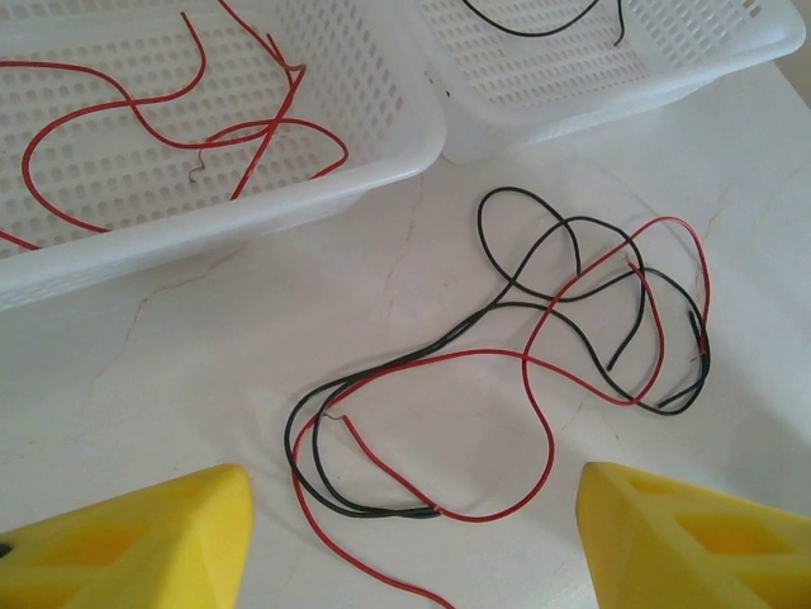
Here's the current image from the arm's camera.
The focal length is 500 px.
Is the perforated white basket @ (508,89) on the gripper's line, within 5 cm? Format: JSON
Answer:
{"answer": false}
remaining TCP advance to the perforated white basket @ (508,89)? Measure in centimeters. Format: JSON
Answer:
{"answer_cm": 41.0}
